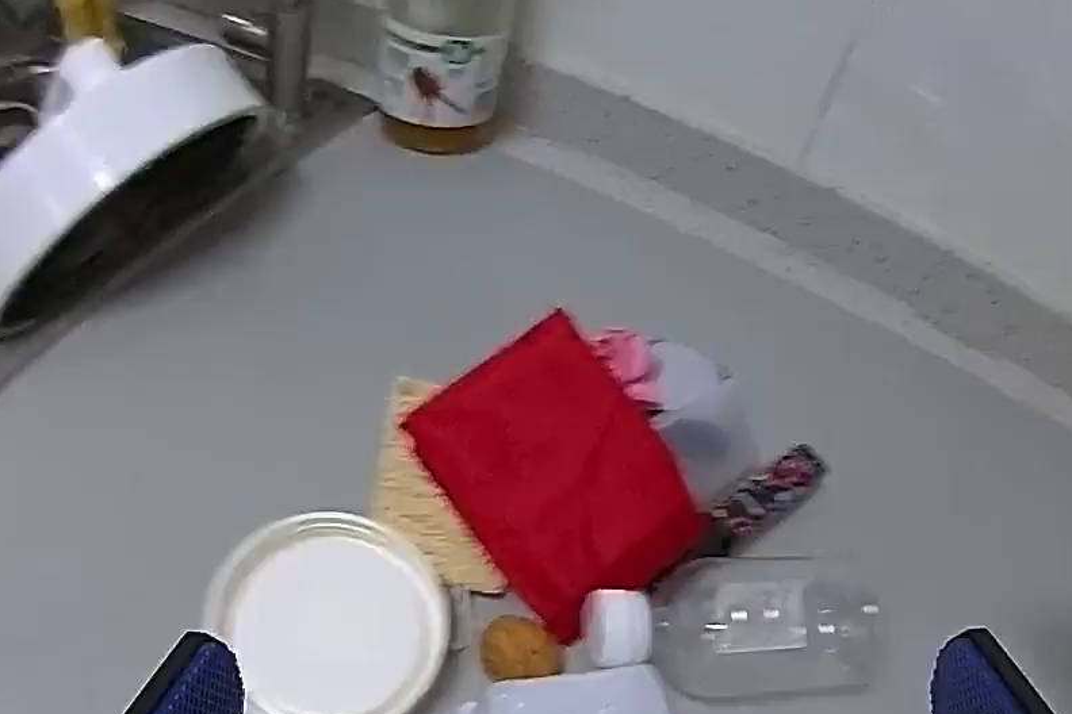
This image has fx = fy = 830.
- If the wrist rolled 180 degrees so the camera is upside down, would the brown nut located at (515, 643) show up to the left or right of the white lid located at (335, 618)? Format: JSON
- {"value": "left"}
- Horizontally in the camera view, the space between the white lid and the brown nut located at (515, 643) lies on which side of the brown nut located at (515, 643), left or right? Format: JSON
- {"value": "left"}
